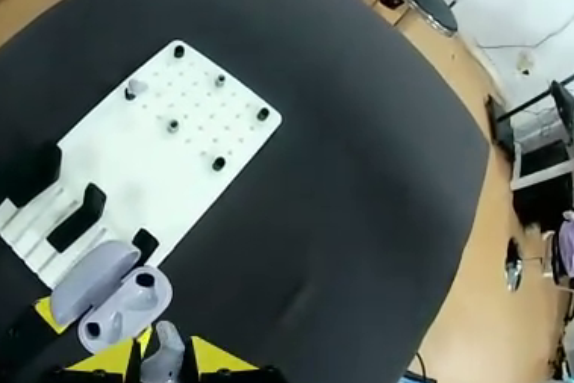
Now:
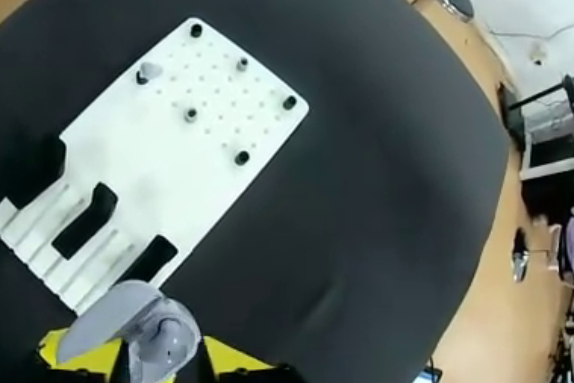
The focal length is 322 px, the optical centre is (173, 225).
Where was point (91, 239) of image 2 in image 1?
[83, 236]
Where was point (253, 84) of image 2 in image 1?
[230, 98]
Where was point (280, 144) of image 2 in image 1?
[255, 151]
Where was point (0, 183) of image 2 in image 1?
[0, 187]
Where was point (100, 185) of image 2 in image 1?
[91, 185]
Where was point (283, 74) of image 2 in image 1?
[258, 89]
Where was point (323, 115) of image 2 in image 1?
[296, 126]
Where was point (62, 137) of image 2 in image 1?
[59, 144]
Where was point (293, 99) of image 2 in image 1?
[266, 110]
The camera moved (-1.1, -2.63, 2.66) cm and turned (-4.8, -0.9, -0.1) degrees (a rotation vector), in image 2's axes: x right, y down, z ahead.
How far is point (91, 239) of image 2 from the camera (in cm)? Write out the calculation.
Same point in image 1: (83, 236)
Lens distortion: small
Without the rotation = (83, 236) rotated by (4.8, 0.9, 0.1) degrees = (88, 209)
Shift in y = 209 - 239 = -30 px
Pixels from centre = 209 - 225 = -16 px
Depth = (focal length * move down - pixels from centre * move ahead) / shift = (322 * (-2.63) - (-16) * 2.66) / (-30) = (-846.86 - (-42.56)) / (-30) = -804.3 / (-30) = 26.8 cm
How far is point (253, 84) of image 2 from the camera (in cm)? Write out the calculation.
Same point in image 1: (230, 98)
Lens distortion: too large to triangulate
Depth by eye: about 28.8 cm
